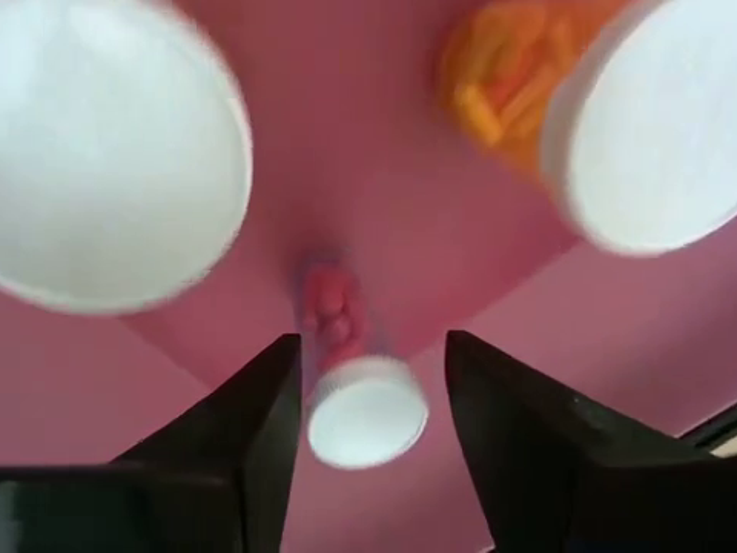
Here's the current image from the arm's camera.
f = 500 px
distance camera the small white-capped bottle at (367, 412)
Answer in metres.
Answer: Approx. 0.10 m
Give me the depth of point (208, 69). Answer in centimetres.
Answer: Approx. 6 cm
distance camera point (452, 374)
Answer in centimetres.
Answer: Approx. 10 cm
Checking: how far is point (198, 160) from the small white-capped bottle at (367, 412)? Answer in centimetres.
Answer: Approx. 6 cm
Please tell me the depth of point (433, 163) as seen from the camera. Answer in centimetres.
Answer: Approx. 14 cm
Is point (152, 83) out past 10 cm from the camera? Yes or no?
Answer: No
